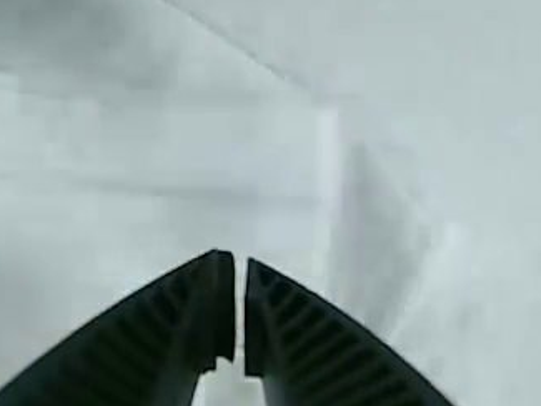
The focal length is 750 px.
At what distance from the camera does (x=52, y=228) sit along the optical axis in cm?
20.5

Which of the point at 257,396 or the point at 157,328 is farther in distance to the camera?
the point at 257,396

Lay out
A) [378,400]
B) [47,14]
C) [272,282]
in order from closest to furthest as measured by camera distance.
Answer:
[378,400]
[272,282]
[47,14]

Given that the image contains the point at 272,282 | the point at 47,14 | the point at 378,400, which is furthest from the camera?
the point at 47,14

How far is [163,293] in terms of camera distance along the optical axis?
0.123 metres

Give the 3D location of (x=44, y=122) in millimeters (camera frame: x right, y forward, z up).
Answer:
(-61, 202, 22)

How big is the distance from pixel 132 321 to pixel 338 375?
0.033m

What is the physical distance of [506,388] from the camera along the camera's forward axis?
8.81 inches

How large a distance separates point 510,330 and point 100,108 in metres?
0.133

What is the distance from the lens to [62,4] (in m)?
0.198

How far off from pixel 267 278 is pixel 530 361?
12.5cm

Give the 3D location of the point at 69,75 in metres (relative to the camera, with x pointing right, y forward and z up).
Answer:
(-0.054, 0.201, 0.034)

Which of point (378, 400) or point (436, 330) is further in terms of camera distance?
point (436, 330)

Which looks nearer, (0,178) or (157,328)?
(157,328)

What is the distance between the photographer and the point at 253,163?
20.8 centimetres

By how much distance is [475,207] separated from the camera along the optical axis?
216mm

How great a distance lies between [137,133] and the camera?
204 millimetres

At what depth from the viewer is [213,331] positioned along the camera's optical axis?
0.127 metres

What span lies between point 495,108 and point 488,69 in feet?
0.038

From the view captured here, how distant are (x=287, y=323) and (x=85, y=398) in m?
0.033

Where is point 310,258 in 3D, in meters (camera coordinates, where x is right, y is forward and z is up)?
(0.011, 0.213, -0.016)

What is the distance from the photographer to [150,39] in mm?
202

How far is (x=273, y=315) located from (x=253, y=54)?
0.104 m
